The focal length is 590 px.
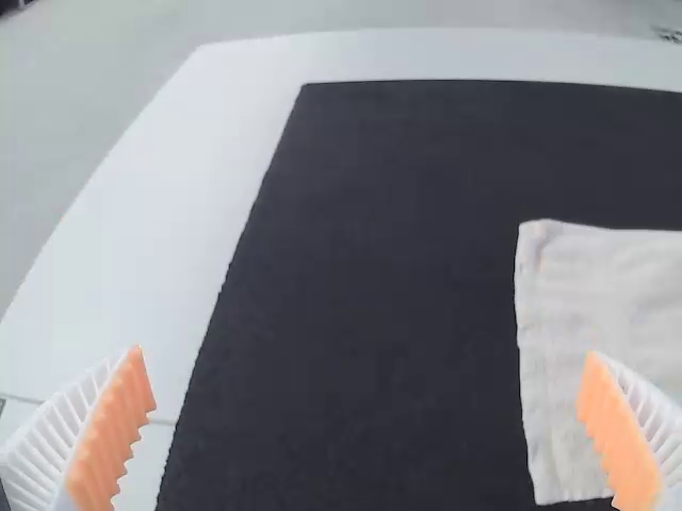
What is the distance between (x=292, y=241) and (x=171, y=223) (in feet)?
0.508

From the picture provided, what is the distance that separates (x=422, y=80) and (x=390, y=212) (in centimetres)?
30.9

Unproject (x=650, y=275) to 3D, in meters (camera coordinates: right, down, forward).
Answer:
(0.253, 0.008, 0.470)

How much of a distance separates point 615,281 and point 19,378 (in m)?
0.553

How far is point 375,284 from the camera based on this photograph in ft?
1.617

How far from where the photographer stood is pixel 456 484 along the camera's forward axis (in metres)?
0.354

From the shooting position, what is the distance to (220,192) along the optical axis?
0.634m

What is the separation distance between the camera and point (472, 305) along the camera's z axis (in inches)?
18.38

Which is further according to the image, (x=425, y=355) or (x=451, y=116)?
(x=451, y=116)

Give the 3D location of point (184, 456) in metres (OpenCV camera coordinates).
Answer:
(-0.130, 0.136, 0.382)

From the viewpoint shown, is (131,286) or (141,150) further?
(141,150)

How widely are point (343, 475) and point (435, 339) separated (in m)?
0.133

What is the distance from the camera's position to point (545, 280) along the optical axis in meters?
0.478

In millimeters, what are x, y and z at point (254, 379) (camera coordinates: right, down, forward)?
(-85, 85, 429)

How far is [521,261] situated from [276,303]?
21.3 cm

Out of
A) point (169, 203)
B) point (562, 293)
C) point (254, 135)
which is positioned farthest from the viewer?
point (254, 135)

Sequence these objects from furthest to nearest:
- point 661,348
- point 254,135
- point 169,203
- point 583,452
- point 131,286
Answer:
point 254,135
point 169,203
point 131,286
point 661,348
point 583,452

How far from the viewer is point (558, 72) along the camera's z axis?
2.632 ft

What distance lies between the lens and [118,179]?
68.9 cm

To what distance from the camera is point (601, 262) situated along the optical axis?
1.602ft

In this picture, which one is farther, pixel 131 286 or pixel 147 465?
pixel 131 286

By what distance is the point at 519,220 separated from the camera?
1.771ft

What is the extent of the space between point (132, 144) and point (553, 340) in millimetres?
621
